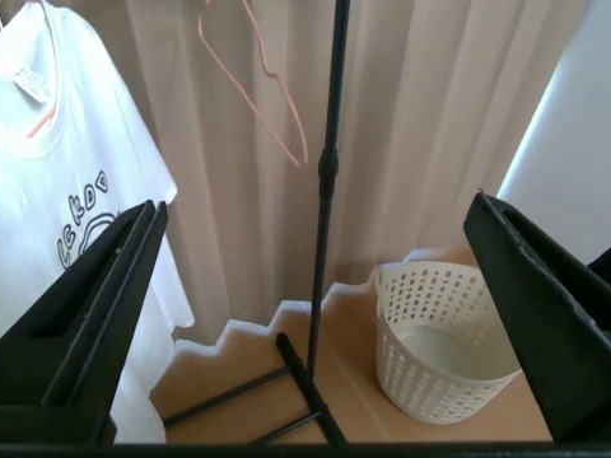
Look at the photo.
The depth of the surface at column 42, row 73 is 18.6 inches.
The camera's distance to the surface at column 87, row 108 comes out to 22.5 inches.
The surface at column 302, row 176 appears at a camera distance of 44.6 inches.
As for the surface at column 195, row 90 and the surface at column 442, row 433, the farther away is the surface at column 442, row 433.
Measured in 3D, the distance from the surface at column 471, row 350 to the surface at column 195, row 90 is 45.1 inches.
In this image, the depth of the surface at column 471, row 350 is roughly 53.7 inches.
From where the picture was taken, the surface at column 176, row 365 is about 52.3 inches away.
